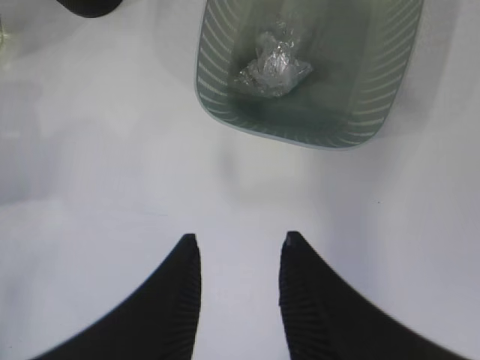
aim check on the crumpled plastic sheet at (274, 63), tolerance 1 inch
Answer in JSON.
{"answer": false}
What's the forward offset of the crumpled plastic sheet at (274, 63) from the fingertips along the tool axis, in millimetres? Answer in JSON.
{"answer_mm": 236}
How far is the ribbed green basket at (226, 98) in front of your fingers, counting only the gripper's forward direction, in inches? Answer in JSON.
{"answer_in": 9.9}
